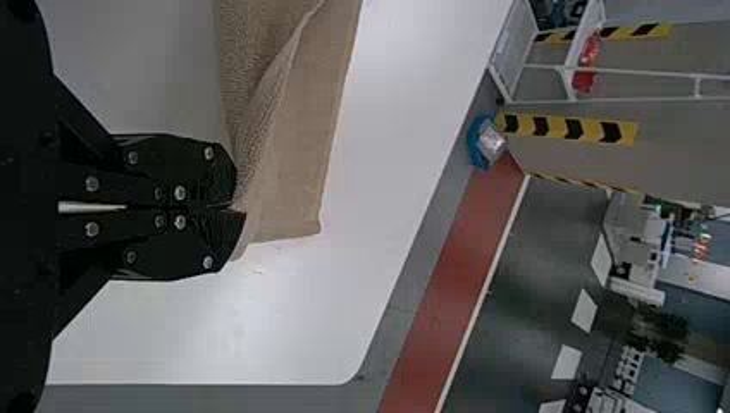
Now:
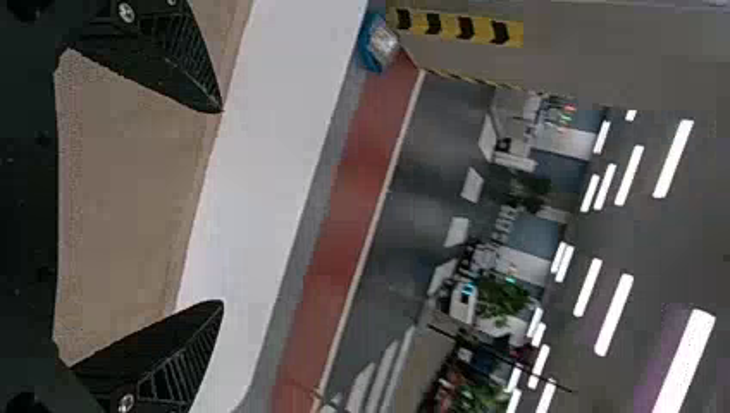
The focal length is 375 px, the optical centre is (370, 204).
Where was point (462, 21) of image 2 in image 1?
[570, 123]
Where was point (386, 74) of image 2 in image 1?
[492, 174]
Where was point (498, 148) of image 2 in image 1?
[615, 274]
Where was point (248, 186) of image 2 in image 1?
[394, 160]
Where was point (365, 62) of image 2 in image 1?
[473, 158]
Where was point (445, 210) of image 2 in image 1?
[552, 336]
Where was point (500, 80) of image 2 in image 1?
[613, 183]
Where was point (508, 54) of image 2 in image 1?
[621, 153]
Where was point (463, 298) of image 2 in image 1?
out of view
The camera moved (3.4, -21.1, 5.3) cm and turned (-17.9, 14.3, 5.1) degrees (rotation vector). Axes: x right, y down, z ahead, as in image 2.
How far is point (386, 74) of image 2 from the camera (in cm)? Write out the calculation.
In image 1: (492, 174)
Lens distortion: small
Without the rotation = (492, 174) rotated by (17.9, -14.3, -5.1) degrees = (391, 46)
Parallax in y = 46 − 74 = -28 px
Pixels from centre = 46 − 204 = -158 px
Depth = (focal length × move down − pixels from centre × move ahead) ÷ parallax = (375 × (-21.1) − (-158) × 5.3) ÷ (-28) = (-7912.5 − (-837.4)) ÷ (-28) = -7075.1 ÷ (-28) = 252.7 cm
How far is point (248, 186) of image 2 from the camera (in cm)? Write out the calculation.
In image 1: (394, 160)
Lens distortion: small
Without the rotation = (394, 160) rotated by (17.9, -14.3, -5.1) degrees = (286, 32)
Parallax in y = 32 − 186 = -154 px
Pixels from centre = 32 − 204 = -172 px
Depth = (focal length × move down − pixels from centre × move ahead) ÷ parallax = (375 × (-21.1) − (-172) × 5.3) ÷ (-154) = (-7912.5 − (-911.6)) ÷ (-154) = -7000.9 ÷ (-154) = 45.5 cm
